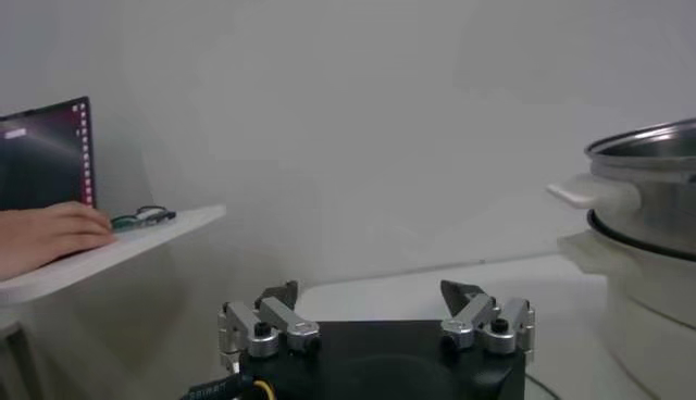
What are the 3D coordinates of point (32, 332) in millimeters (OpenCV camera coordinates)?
(-825, 329, 929)

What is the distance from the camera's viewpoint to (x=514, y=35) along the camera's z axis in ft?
1.940

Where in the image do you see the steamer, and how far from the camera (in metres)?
(641, 219), 0.272 metres

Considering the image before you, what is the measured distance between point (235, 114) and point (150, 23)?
244mm

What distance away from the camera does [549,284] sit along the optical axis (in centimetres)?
54.4

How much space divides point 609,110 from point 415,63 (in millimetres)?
328

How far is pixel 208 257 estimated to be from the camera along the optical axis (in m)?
0.787

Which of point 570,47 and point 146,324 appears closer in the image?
point 570,47

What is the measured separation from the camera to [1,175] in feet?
2.393

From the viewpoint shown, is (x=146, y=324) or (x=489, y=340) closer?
(x=489, y=340)

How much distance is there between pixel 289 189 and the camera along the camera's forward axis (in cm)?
72.1

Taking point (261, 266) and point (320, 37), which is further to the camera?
point (261, 266)

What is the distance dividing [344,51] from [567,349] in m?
0.564

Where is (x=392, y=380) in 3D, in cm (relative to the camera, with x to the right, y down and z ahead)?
(1.6, 6.4, 13.1)

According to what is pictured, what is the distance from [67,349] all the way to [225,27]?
2.935 ft

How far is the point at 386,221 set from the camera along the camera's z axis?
0.699 m

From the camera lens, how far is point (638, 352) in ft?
1.008

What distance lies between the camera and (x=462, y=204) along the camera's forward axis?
0.666m
